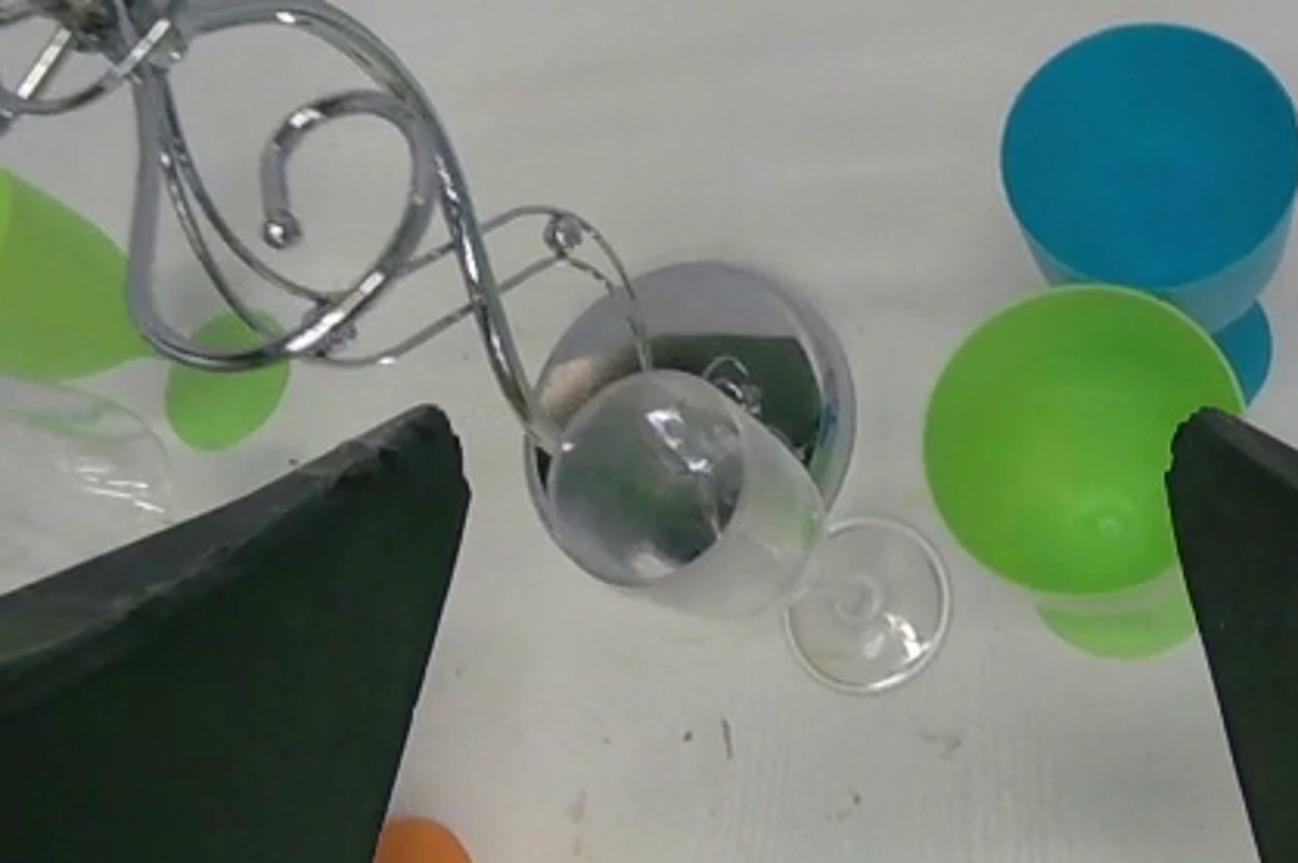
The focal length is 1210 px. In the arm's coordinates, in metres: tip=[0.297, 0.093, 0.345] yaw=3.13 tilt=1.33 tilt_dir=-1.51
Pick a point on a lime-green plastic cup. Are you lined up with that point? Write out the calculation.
Lime-green plastic cup: pixel (1060, 408)
Going straight down, the gripper lands at: (1083, 710)
Error right in the image ~ 0.012 m
Error up in the image ~ 0.073 m
Image right, in the arm's axes = (cos(yaw), sin(yaw)) = (cos(3.13), sin(3.13)) = (-1.000, 0.012)
Image up, in the arm's axes = (-sin(yaw), cos(yaw)) = (-0.012, -1.000)
Move = error right * image right + error up * image up = 0.012 * (-1.000, 0.012) + 0.073 * (-0.012, -1.000) = (-0.013, -0.073) m
Target = tip + move = (0.297, 0.093) + (-0.013, -0.073) = (0.284, 0.020) m
Distance to move = sqrt((-0.013)**2 + (-0.073)**2) = 0.074 m
Lined up (within 0.02 m)? 0.074 >= 0.02, so no
